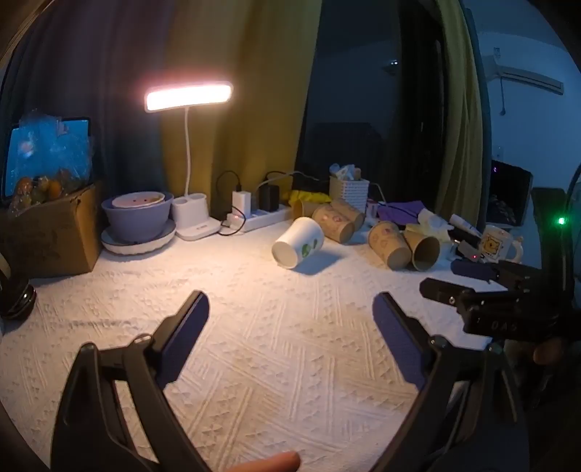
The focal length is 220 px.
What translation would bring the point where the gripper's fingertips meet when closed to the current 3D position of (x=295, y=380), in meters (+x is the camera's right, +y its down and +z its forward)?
(0.006, 0.106, 0.053)

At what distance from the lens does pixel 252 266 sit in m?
0.382

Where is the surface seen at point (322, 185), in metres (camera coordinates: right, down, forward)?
(0.113, -0.166, 0.726)

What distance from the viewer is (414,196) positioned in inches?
45.07

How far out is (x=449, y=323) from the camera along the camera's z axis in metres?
0.250

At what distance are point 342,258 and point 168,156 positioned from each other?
44.3 cm

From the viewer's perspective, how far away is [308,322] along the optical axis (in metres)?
0.265

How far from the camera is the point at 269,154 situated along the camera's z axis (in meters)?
0.560

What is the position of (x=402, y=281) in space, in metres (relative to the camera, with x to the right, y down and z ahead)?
(0.203, 0.083, 0.358)

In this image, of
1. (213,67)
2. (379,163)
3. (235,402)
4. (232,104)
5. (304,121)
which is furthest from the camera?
(379,163)

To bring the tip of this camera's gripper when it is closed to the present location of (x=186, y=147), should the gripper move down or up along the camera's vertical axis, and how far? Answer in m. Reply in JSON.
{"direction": "up", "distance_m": 0.216}

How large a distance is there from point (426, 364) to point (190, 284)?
31.9 centimetres

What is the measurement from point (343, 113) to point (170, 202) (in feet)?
2.421

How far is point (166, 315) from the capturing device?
0.238 m

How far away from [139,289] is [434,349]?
0.347 meters

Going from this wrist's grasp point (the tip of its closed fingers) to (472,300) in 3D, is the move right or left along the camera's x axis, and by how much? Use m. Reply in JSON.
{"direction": "right", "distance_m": 0.132}

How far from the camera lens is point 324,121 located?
73.9 cm

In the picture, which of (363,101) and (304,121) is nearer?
(304,121)

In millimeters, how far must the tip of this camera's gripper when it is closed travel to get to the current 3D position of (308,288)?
210

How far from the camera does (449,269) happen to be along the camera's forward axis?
39.3 centimetres

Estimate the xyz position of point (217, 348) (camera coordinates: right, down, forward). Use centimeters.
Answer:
(-7.7, 12.2, 20.9)

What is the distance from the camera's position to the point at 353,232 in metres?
0.506

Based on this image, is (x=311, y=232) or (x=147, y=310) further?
(x=311, y=232)

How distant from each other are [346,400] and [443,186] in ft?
4.091

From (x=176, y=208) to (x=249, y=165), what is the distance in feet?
0.714

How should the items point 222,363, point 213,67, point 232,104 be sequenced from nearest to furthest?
point 222,363 → point 213,67 → point 232,104

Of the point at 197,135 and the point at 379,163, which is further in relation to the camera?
the point at 379,163
